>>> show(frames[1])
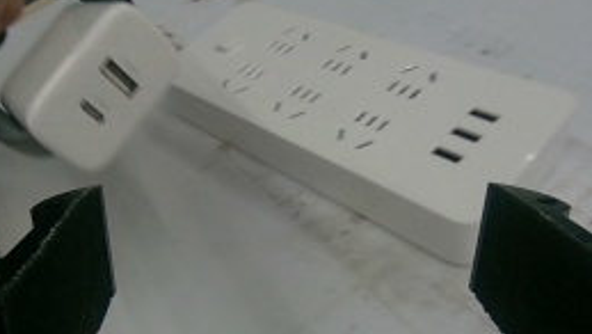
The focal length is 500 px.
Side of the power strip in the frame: right.
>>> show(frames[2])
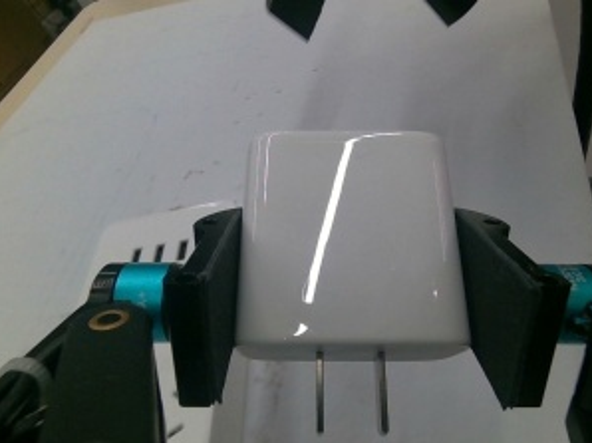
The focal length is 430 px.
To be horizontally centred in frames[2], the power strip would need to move right.
